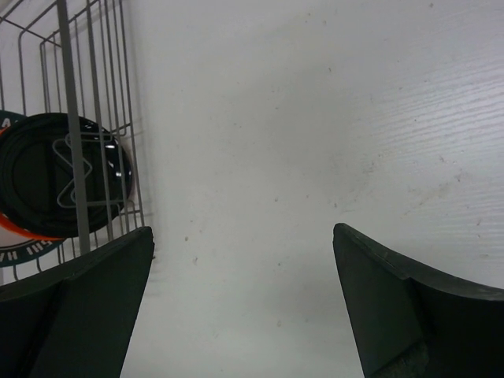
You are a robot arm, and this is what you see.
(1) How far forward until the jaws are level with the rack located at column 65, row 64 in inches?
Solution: 8.4
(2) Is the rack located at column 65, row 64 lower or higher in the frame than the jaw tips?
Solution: higher
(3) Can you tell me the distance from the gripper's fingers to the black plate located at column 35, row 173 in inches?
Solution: 12.2
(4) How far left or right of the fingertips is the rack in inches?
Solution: left by 7.1
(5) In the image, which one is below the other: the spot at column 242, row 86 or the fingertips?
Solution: the fingertips
